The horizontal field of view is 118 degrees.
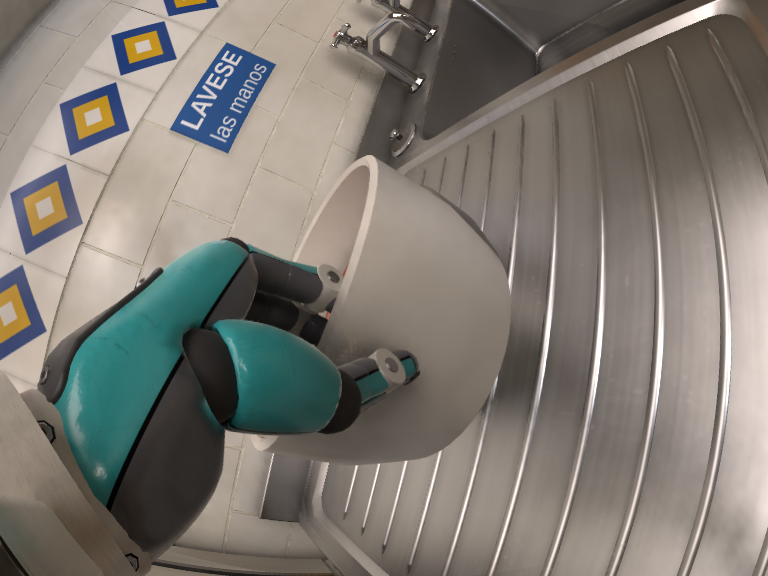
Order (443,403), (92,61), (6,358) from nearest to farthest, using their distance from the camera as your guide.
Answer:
(443,403) → (6,358) → (92,61)

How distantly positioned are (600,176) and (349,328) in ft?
0.836

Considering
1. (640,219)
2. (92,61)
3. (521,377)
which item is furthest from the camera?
(92,61)

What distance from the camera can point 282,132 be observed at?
546mm

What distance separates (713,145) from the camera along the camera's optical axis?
170 mm

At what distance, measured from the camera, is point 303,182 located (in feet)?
1.829

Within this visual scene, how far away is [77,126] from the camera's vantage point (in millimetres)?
370

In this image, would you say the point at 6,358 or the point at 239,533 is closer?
the point at 6,358

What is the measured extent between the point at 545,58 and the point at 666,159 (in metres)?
0.782

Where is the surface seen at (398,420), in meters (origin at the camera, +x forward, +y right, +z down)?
(0.117, 0.005, 0.044)

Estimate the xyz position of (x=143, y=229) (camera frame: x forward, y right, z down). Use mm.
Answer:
(425, -323, -79)

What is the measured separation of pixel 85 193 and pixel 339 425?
0.523 m

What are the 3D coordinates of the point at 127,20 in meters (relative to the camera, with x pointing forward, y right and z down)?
(0.404, -0.431, -0.449)

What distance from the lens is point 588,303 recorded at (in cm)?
23.6

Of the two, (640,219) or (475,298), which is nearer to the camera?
(475,298)

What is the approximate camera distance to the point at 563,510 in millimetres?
190

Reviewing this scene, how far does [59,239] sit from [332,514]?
1.670 ft

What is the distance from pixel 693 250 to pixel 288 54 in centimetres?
66.2

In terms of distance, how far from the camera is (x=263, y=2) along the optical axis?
54.1 centimetres

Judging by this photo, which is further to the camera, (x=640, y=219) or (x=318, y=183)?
(x=318, y=183)

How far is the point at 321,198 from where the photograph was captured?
1.874ft

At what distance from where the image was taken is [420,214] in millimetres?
125

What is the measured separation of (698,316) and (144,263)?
567 millimetres
